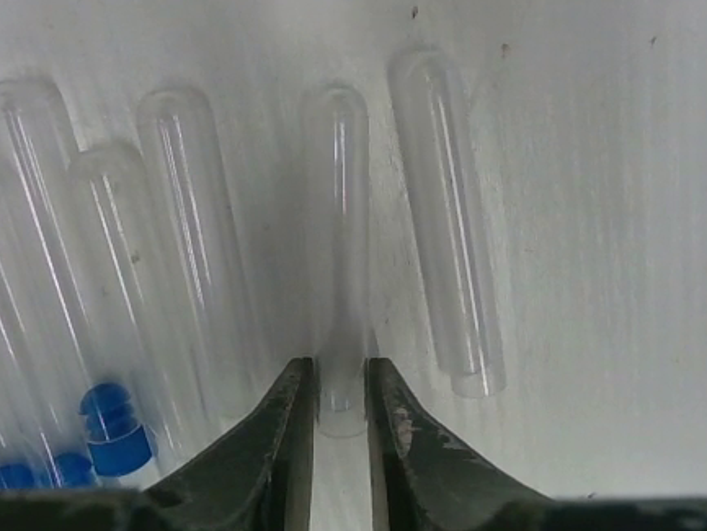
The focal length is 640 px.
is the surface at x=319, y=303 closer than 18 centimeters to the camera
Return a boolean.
true
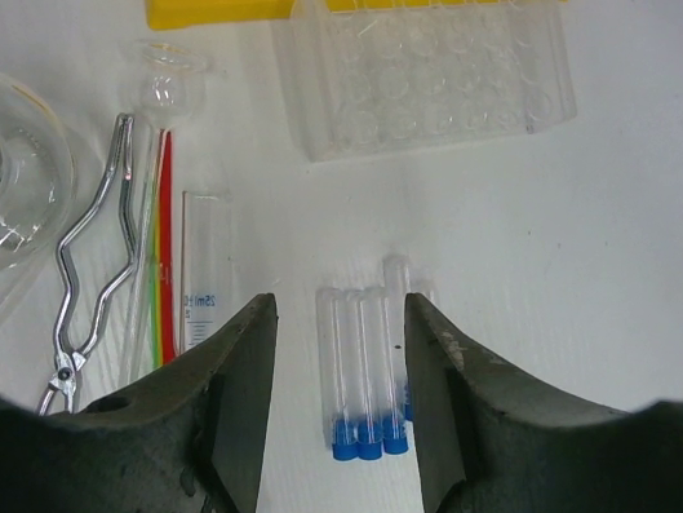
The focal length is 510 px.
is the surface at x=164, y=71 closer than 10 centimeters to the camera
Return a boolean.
false
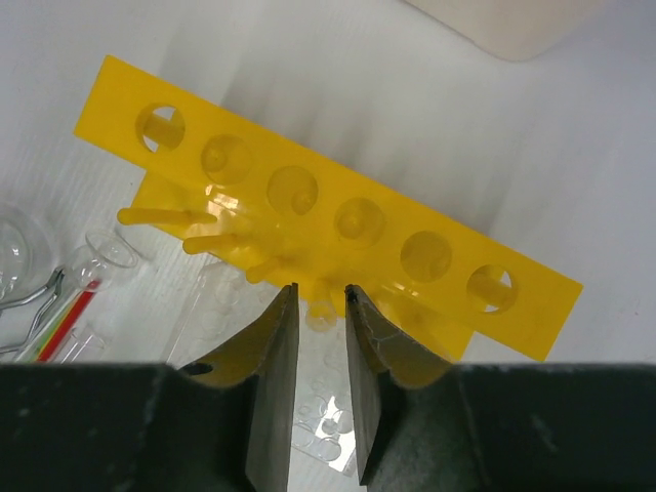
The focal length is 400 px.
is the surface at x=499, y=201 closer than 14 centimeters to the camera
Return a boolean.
false
